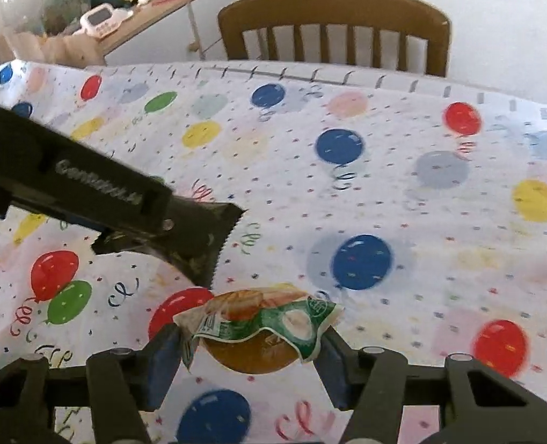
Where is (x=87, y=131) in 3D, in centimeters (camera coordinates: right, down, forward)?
(-22.9, -11.4, 45.1)

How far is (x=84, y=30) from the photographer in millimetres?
642

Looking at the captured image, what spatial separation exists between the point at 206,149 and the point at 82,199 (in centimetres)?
26.3

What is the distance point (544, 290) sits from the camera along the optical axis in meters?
0.217

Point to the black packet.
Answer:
[210,234]

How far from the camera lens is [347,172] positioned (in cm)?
32.2

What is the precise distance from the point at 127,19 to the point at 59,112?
0.345m

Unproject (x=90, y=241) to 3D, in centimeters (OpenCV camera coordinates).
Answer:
(-15.2, 1.5, 31.0)

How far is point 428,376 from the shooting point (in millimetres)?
84

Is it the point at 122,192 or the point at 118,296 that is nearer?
the point at 122,192

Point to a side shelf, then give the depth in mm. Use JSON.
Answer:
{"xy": [154, 6], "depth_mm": 781}

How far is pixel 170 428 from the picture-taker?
0.195 metres

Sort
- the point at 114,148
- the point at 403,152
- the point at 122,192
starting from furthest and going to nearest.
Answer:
the point at 114,148, the point at 403,152, the point at 122,192

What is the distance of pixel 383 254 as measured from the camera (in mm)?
260

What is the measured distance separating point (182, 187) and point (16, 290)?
0.550 feet

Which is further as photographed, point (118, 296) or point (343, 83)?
point (343, 83)

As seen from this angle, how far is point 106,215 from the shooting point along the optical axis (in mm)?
129

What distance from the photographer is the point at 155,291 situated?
10.43 inches
